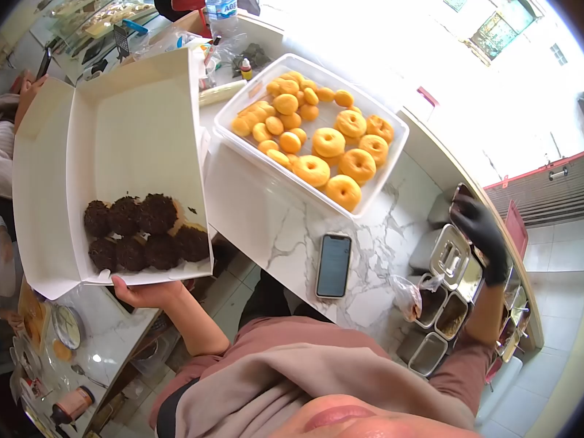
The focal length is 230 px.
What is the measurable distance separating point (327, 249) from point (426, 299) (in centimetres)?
34.4

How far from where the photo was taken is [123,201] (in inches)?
8.58

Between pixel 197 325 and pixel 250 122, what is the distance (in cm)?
41.0

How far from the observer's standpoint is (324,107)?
20.19 inches

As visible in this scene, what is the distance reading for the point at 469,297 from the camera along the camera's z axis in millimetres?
476

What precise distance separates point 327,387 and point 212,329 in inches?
10.00

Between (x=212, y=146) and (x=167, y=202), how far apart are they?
0.337 m

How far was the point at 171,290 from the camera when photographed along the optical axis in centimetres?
25.8

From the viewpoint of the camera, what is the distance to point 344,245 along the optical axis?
52.1cm

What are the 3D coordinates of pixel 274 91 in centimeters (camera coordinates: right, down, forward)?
(-3.8, -30.6, 47.6)

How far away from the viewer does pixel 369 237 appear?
0.547 meters

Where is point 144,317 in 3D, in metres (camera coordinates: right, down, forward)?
(-0.374, 0.250, 0.444)

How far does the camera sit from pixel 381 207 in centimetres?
56.1

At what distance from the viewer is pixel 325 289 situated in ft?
1.657

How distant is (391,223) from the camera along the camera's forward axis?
561 mm

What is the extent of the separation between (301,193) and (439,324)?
0.576 m

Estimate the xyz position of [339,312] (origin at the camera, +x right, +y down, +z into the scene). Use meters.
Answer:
(0.120, 0.229, 0.514)
